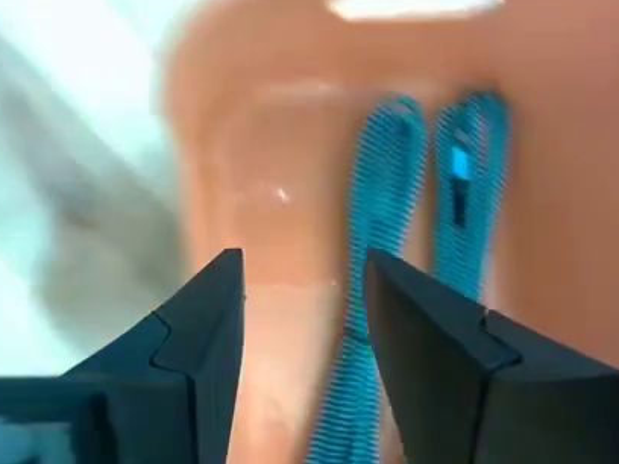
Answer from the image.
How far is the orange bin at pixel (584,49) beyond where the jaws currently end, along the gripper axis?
7.2 centimetres along the approach axis.
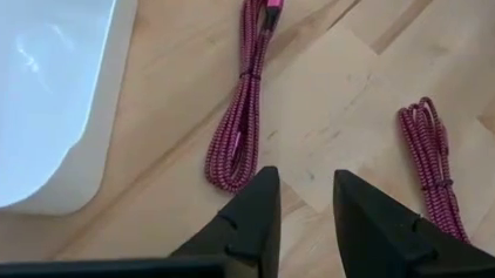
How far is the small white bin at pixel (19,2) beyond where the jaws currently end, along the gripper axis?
18.6 centimetres along the approach axis.
